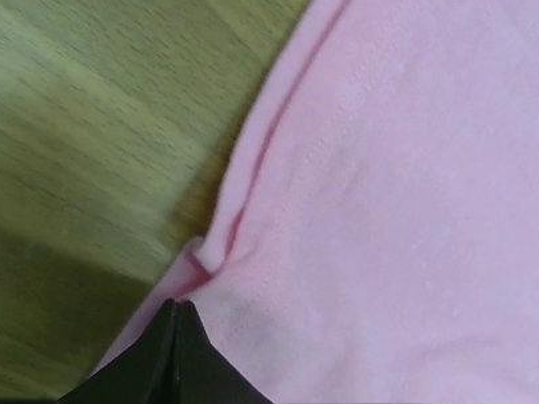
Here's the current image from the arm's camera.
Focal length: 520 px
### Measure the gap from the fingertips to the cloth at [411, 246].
9 cm

